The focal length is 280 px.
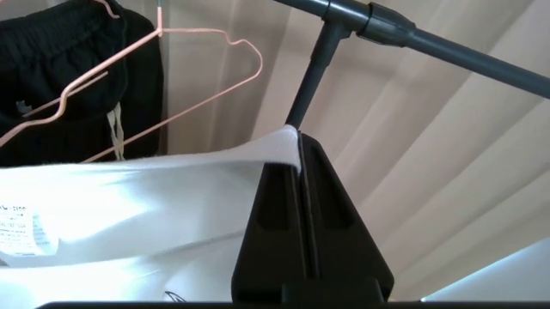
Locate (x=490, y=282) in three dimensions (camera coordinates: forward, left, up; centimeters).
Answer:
(99.2, -77.9, -46.6)

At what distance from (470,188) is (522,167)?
0.399 feet

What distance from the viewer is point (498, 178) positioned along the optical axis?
0.720m

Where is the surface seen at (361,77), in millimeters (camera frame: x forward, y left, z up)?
(586, -185, 158)

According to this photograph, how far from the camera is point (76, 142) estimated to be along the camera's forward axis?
43.1 cm

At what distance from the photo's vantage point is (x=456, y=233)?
2.969 ft

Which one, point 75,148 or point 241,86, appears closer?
point 75,148

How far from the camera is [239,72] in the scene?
609 millimetres

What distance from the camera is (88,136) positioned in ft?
1.445

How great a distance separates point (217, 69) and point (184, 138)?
0.819ft

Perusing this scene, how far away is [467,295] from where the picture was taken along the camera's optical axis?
1.062 metres

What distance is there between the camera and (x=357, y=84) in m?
0.598

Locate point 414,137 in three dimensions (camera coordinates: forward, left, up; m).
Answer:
(0.671, -0.340, 0.037)

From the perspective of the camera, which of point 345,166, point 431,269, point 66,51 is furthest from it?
point 431,269

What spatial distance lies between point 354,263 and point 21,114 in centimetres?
46.9

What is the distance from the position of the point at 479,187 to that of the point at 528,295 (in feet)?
1.493

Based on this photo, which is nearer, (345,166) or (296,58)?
(296,58)

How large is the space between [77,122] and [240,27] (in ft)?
1.075

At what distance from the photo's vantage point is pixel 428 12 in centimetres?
48.2

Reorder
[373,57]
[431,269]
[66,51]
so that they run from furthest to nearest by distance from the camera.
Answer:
[431,269], [373,57], [66,51]

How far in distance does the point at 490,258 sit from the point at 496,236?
13.9 centimetres

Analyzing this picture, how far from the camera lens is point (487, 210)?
31.66 inches

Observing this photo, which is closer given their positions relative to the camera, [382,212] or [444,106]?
[444,106]
